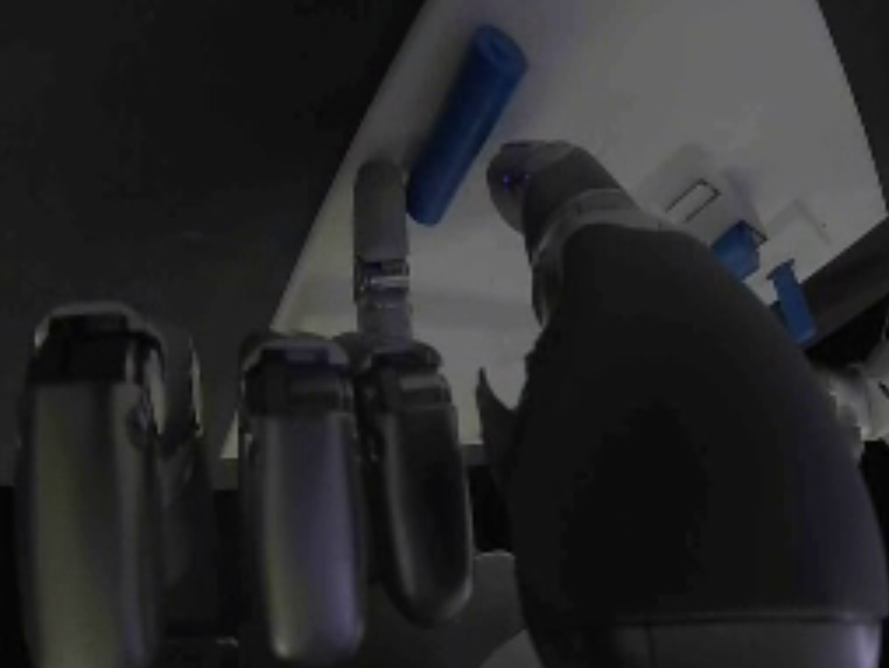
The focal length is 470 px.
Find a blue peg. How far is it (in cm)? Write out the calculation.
Position in the image: (474, 120)
Edge pixels: (414, 222), (507, 37)
Size in pixels = √((507 − 414)² + (222 − 37)²) = 207 px
Real size ≈ 5.2 cm
Distance = focal length × real size ÷ size in pixels = 470 × 5.2 ÷ 207 = 11.8 cm
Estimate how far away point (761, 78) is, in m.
0.146
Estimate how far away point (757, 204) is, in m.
0.218
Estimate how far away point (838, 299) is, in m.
0.473
